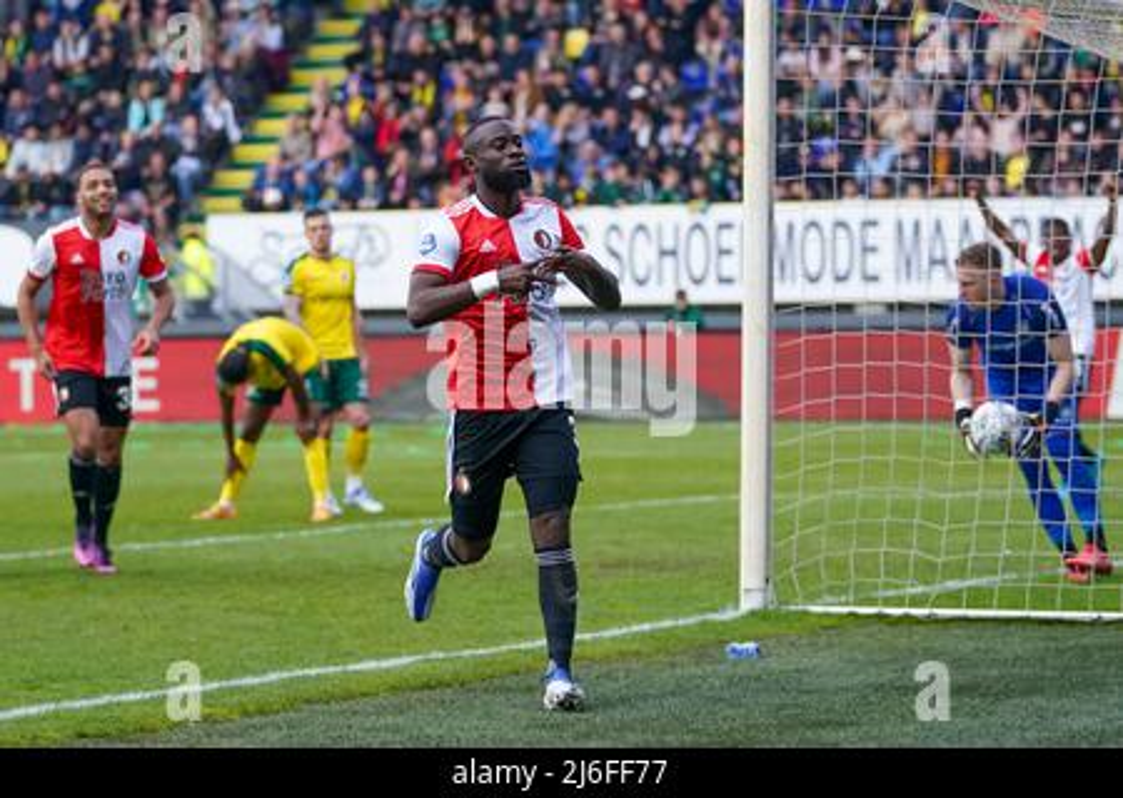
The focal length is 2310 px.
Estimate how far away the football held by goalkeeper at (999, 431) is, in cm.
1183.6
